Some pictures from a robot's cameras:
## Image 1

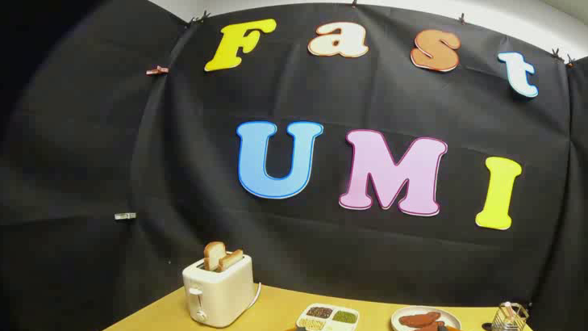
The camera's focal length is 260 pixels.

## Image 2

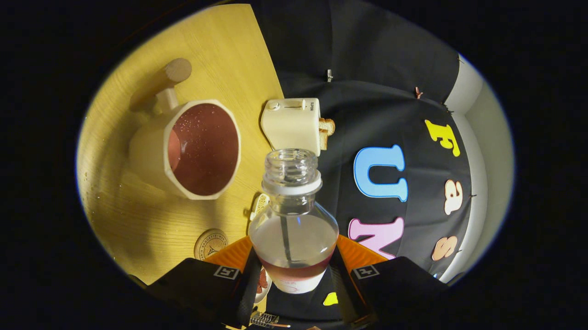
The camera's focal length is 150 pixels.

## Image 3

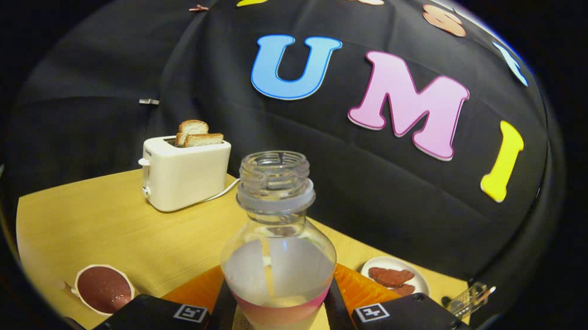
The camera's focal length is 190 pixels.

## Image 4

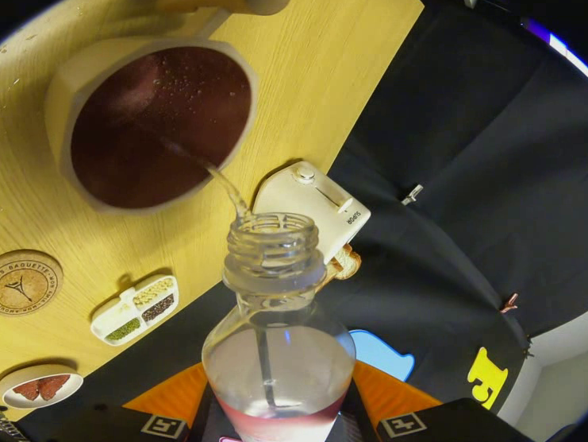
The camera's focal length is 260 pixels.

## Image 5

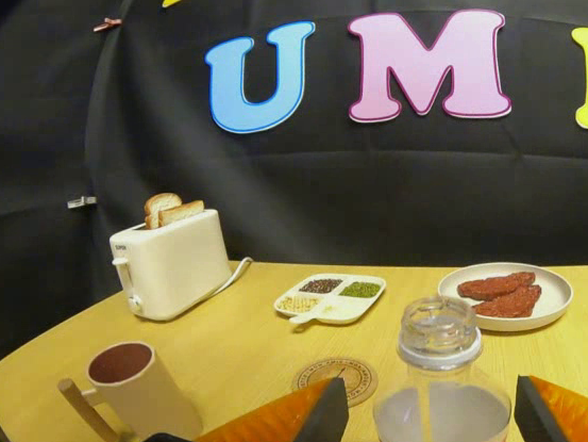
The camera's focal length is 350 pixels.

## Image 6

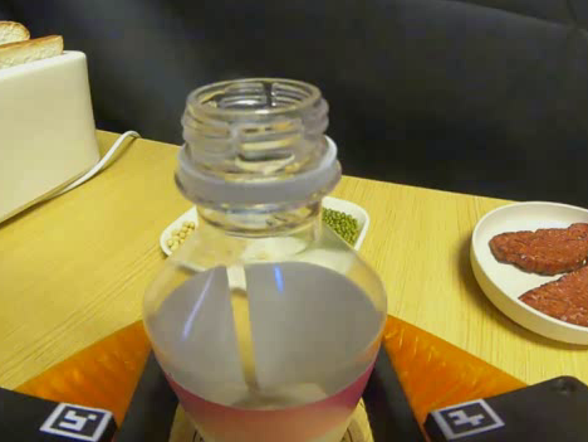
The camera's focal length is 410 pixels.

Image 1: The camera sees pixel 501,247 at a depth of 72.2cm.
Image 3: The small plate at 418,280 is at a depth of 30.7cm.
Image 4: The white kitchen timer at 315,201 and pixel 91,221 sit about 29.6cm from each other.
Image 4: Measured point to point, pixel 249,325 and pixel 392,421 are 6.6cm apart.
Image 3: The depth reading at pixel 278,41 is 61.1cm.
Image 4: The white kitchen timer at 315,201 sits 38.6cm from the camera.
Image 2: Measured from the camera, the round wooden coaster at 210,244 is 18.8cm away.
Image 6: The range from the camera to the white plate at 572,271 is 30.2cm.
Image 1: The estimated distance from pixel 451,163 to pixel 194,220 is 103.6cm.
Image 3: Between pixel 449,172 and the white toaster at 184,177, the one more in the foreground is the white toaster at 184,177.
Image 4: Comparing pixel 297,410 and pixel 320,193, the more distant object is pixel 320,193.
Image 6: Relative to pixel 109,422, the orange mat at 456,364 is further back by 3.3cm.
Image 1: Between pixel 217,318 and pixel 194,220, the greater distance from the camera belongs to pixel 194,220.
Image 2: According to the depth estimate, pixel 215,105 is 8.7cm from the camera.
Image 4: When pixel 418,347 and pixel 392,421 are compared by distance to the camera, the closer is pixel 392,421.
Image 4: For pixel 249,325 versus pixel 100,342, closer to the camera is pixel 249,325.
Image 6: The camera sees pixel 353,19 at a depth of 48.0cm.
